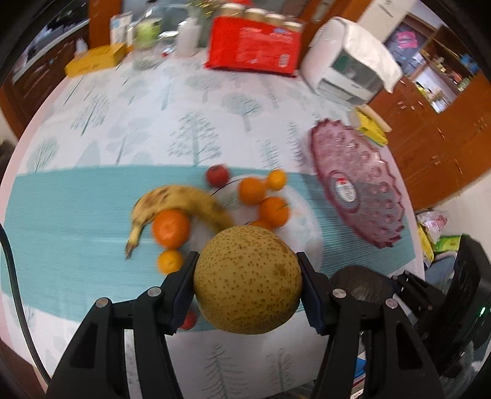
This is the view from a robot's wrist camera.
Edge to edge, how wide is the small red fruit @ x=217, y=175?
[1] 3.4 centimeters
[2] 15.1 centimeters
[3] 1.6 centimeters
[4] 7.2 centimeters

1

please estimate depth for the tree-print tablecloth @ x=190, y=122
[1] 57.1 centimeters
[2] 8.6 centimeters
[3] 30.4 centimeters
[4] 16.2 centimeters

3

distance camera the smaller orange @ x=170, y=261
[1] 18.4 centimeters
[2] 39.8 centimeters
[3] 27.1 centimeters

1

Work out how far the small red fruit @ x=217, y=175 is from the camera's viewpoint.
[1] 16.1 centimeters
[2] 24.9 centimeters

2

